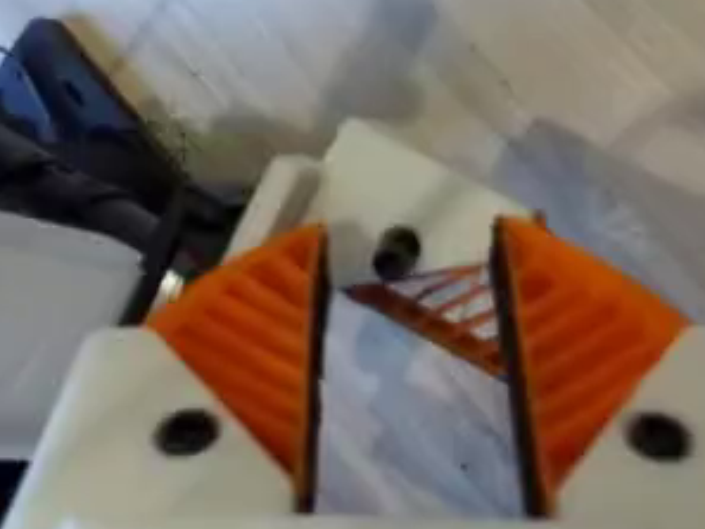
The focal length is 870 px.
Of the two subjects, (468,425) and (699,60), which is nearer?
(699,60)

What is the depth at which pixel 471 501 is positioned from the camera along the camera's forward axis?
40.4 centimetres

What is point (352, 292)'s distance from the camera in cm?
21.2

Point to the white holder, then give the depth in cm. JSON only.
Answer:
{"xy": [392, 181], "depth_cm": 20.4}

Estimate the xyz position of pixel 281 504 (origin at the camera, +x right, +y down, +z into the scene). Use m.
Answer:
(-0.009, 0.031, 0.114)

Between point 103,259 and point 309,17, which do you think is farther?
point 309,17

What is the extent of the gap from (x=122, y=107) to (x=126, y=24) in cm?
4.2

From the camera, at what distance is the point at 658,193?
0.34 metres

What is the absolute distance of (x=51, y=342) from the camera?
206mm

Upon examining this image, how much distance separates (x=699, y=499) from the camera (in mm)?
110

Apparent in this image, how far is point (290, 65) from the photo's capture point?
402mm

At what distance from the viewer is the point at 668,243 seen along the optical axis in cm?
34.5

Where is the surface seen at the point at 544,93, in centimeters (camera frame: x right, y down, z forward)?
(8.0, -7.1, 35.5)

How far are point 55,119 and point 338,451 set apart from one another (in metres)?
0.22

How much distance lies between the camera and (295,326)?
0.477ft

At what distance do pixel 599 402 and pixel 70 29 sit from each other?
0.40 meters

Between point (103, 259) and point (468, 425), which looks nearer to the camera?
point (103, 259)

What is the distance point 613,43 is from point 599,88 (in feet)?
0.06
